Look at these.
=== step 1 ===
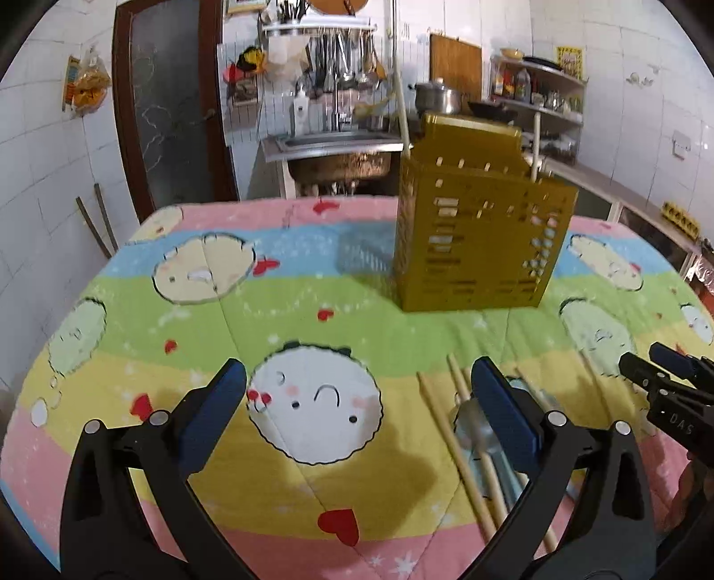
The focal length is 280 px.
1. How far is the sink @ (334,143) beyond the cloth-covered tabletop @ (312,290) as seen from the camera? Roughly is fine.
657 mm
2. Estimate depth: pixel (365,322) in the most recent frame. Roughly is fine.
230 mm
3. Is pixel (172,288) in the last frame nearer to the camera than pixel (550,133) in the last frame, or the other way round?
pixel (172,288) in the last frame
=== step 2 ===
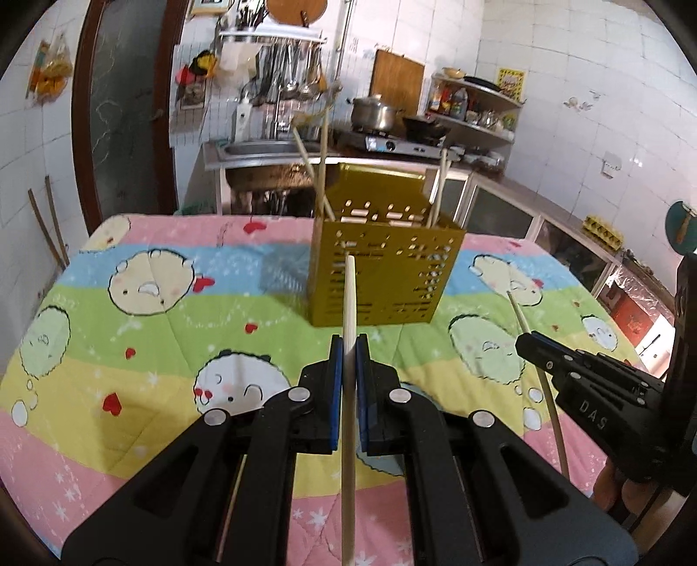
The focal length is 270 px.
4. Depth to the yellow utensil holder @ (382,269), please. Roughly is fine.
264 mm
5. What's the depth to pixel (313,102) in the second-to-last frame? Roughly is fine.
1191 mm
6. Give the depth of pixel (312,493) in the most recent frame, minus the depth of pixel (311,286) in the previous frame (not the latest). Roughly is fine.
-112 mm
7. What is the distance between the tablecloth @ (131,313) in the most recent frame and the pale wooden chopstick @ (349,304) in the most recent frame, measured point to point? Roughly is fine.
279 mm
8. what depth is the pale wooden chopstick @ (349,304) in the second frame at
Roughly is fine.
134 mm
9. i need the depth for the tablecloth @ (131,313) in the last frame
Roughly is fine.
240 mm
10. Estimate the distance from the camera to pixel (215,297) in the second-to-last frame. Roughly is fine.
250 mm
